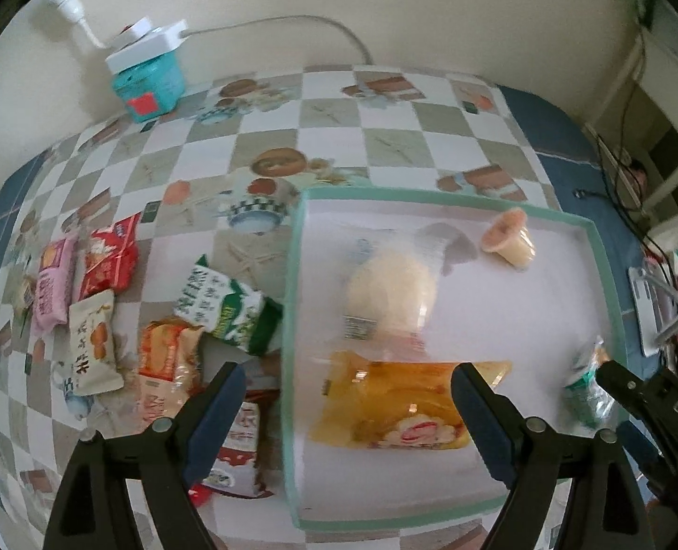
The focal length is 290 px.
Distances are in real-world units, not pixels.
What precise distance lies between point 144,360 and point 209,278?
0.074 metres

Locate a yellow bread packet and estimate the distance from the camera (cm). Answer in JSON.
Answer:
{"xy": [394, 402], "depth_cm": 13.3}

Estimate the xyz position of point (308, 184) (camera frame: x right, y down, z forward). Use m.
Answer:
(-0.026, -0.079, 0.243)

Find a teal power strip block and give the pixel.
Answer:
[145, 78]

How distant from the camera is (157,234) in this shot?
0.223m

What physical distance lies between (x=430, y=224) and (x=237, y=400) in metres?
0.193

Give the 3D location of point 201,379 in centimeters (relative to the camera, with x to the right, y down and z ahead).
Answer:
(-9.8, 7.3, 17.9)

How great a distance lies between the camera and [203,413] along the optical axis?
7.3 centimetres

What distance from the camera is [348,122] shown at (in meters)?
0.278

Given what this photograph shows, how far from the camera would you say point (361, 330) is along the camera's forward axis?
6.21 inches

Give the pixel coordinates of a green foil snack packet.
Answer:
(587, 388)

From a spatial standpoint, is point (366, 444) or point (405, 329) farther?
point (405, 329)

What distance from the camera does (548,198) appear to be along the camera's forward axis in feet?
0.816

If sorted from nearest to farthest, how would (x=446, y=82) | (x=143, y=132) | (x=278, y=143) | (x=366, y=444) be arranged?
(x=366, y=444), (x=278, y=143), (x=143, y=132), (x=446, y=82)

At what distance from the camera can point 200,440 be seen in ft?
0.217

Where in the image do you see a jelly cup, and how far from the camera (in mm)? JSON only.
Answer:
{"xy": [511, 243], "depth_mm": 192}

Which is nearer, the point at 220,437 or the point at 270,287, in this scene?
the point at 220,437

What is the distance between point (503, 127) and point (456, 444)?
0.362 metres

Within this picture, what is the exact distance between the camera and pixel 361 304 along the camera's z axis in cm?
16.0

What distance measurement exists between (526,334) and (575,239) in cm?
13.5

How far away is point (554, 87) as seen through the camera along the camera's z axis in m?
0.323

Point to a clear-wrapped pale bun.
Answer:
[392,289]
